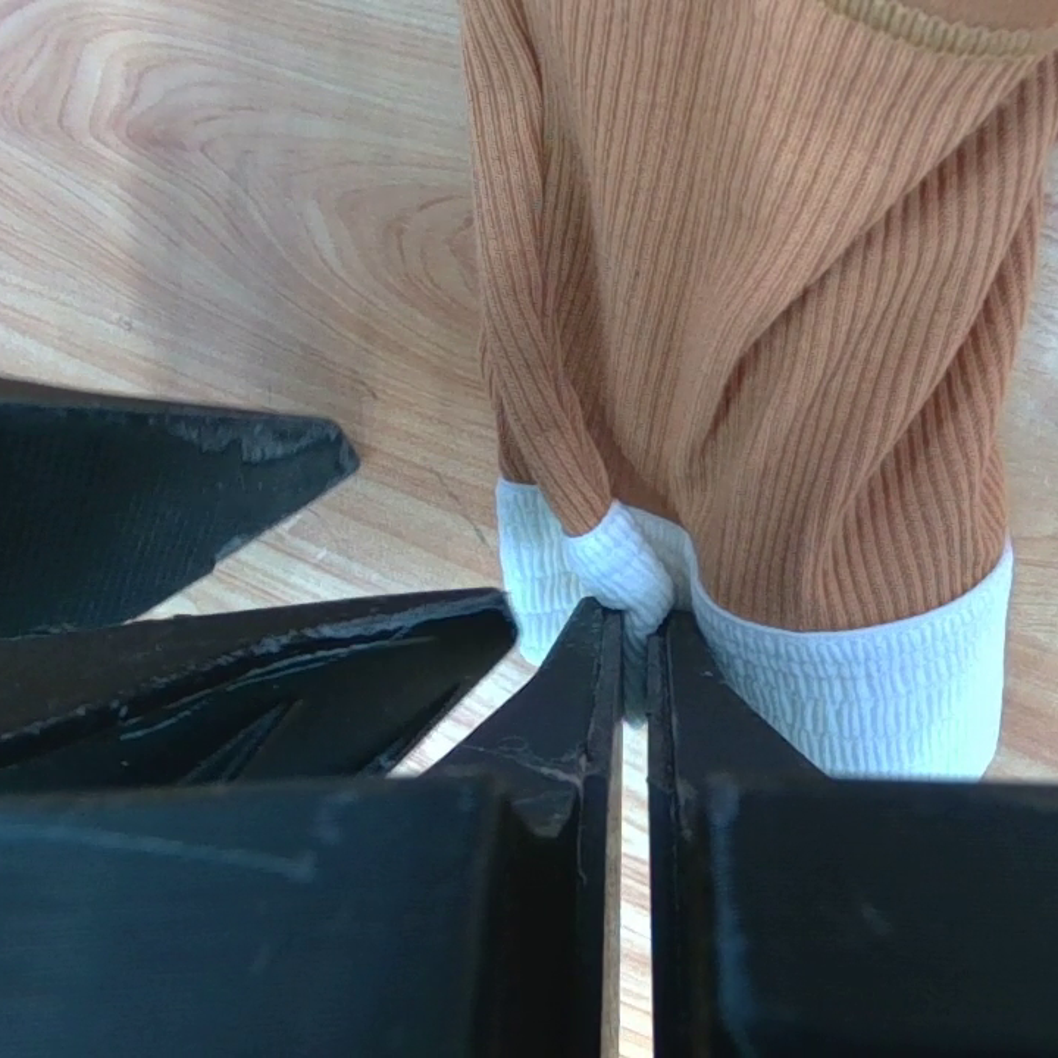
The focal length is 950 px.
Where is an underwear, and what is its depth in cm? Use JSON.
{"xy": [758, 310], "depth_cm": 11.4}
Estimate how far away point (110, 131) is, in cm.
16.2
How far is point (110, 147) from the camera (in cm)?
16.3
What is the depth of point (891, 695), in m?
0.122
